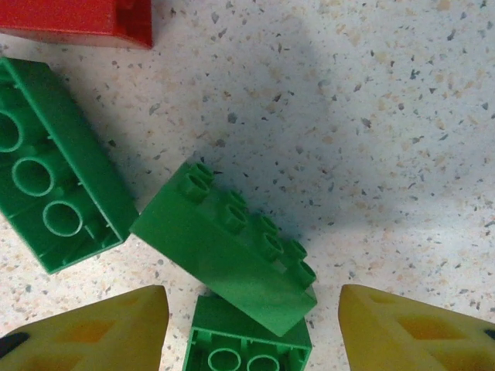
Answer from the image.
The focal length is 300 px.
### Would the gripper still be short of the green lego at (199, 224) after advancing 2cm in the direction it points? Format: JSON
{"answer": false}

### Would the gripper still be short of the red lego at (117, 23) after advancing 4cm in the direction it points? Format: JSON
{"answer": false}

### need to line the fingers up with the green lego at (199, 224), which way, left or right? Format: JSON
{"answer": "left"}

### Please give the horizontal and the vertical move that line up the jaws with the red lego at (117, 23). Use cm. Format: JSON Use signs: + is right and up.
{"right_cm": -3.5, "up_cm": 7.6}

### What up/down adjustment of the end effector, in its own frame, centers it on the green lego at (199, 224) in cm? Format: JSON Positive means up.
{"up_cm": 2.3}

